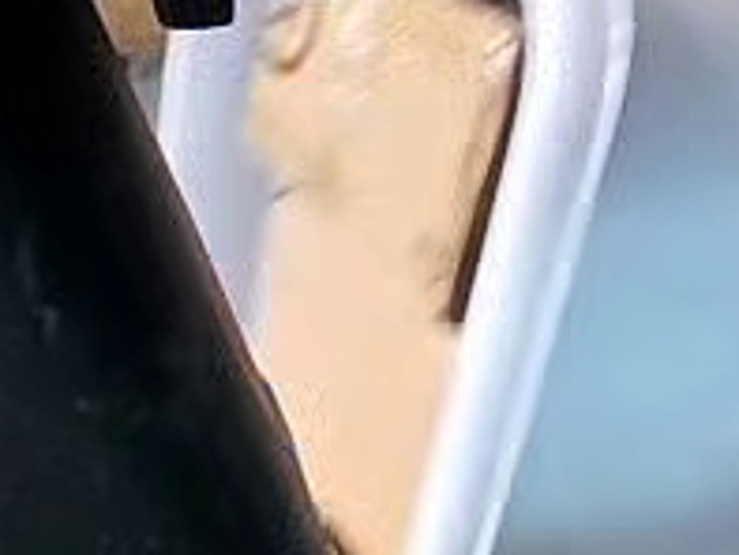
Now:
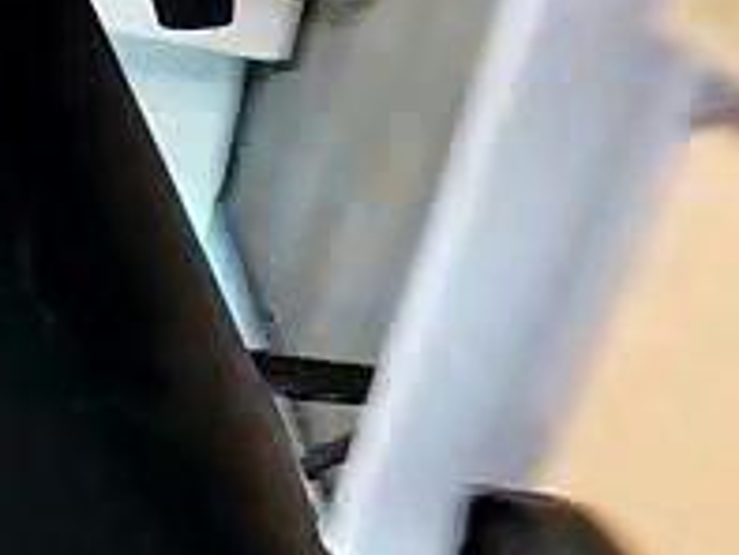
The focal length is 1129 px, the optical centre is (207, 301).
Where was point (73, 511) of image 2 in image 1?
on the gripper
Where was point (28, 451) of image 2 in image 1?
on the gripper
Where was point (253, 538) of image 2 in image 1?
on the gripper
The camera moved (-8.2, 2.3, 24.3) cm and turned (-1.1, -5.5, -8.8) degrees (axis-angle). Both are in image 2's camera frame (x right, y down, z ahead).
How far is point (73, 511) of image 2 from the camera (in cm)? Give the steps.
In image 1: it moves with the camera, so can't triangulate
Depth ≈ 7.2 cm
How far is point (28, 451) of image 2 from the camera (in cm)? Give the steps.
In image 1: it moves with the camera, so can't triangulate
Depth ≈ 6.9 cm
